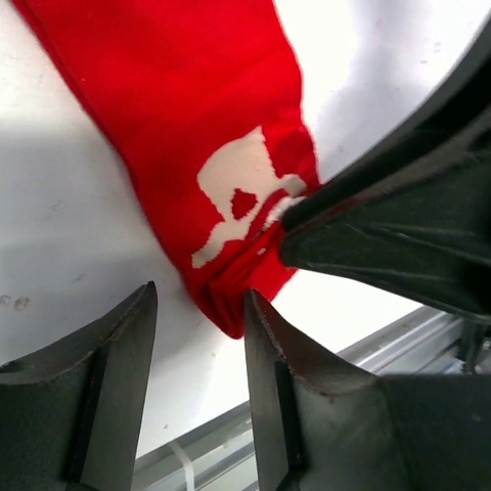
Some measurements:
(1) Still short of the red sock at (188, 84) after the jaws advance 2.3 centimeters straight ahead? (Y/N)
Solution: Y.
